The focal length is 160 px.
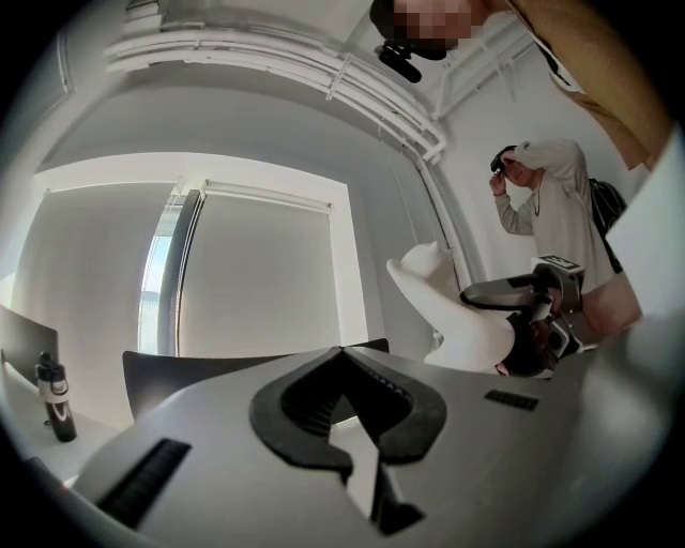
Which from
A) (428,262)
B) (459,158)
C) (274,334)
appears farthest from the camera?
(459,158)

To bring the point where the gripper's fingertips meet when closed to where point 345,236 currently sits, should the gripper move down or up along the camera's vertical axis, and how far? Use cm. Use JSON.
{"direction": "up", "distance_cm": 23.2}

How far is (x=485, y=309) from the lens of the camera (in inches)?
5.42

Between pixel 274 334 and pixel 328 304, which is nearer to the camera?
pixel 274 334

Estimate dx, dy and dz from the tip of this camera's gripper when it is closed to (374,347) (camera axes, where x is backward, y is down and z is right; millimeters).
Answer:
(-393, 199, 97)

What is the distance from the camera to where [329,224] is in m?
0.922

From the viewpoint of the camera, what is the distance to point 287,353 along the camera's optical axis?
0.606 metres

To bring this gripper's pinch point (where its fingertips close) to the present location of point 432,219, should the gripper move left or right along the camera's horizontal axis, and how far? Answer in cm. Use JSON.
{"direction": "right", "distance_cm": 81.8}

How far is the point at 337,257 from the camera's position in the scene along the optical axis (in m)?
0.843

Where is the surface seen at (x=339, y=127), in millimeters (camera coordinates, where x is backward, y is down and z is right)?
(-1086, -1204, -23)

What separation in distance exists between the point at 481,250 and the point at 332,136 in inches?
70.82

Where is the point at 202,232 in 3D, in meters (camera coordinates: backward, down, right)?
(-0.570, -0.171, -0.614)

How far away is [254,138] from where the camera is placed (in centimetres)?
62.8

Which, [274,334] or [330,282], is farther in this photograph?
[330,282]

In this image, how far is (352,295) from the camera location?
0.702m

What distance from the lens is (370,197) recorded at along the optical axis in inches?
36.54

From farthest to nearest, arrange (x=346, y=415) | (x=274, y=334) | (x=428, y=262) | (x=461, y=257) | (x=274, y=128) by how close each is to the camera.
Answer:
1. (x=461, y=257)
2. (x=274, y=128)
3. (x=274, y=334)
4. (x=346, y=415)
5. (x=428, y=262)

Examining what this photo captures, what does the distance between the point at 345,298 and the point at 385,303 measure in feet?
0.626

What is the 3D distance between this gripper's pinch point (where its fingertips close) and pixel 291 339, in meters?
0.616

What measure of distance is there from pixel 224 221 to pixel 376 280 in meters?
0.750

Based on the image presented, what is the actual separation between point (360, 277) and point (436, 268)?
0.507 meters

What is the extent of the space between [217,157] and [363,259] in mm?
797

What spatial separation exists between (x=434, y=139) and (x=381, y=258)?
187.1 centimetres

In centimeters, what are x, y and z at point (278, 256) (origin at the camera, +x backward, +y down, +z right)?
(-71.9, -7.2, -29.6)

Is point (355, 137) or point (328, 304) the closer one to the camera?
point (328, 304)

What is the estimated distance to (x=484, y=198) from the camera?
138.7 cm

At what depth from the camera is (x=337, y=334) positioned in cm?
74.3
